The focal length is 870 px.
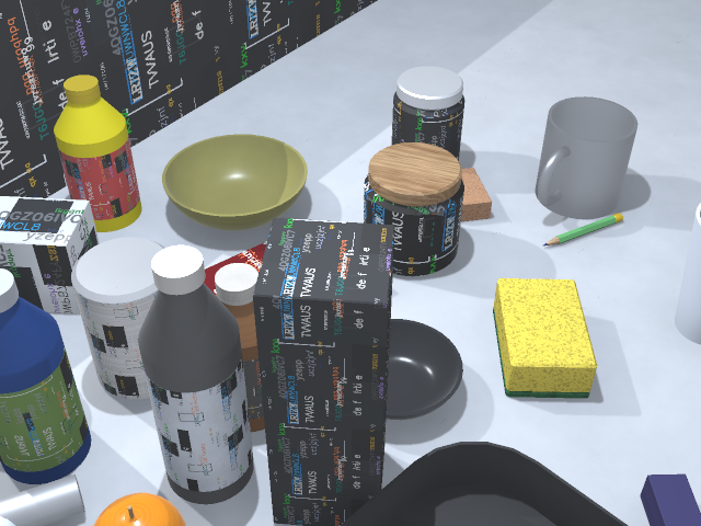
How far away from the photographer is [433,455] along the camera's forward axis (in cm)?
58.7

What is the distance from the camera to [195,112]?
3.339 feet

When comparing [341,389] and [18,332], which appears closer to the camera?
[341,389]

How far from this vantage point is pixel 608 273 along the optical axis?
2.628ft

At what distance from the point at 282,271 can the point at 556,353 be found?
0.284 m

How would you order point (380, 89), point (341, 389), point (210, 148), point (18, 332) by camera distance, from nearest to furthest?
point (341, 389) < point (18, 332) < point (210, 148) < point (380, 89)

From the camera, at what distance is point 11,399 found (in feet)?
1.850

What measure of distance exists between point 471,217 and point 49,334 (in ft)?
1.433

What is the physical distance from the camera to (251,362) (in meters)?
0.611

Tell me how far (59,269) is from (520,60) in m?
0.662

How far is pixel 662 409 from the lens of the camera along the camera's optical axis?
67.8 cm

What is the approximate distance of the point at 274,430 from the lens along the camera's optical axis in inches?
20.97

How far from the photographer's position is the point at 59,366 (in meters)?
0.580

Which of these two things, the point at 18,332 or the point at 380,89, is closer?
the point at 18,332

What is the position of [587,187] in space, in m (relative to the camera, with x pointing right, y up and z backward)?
(0.228, 0.072, -0.839)

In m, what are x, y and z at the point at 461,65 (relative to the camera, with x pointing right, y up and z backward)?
(0.142, 0.252, -1.109)

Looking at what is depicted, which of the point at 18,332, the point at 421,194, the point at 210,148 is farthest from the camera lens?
the point at 210,148

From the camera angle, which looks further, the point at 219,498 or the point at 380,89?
the point at 380,89

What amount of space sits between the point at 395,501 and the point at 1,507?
0.858ft

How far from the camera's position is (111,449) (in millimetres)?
646

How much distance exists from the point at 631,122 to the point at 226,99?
1.538ft

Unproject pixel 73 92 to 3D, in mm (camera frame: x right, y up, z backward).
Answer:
(-243, 150, -766)

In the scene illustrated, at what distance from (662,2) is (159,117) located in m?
0.735
